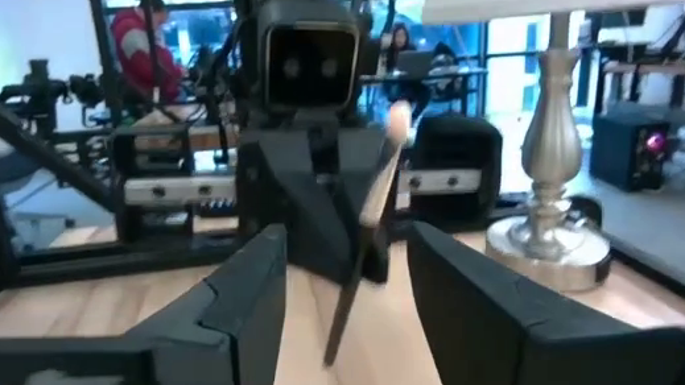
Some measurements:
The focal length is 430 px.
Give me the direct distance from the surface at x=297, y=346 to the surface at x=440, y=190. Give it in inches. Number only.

9.6

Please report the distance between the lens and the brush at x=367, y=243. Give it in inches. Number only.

5.1

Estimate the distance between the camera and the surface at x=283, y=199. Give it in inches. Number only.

6.6

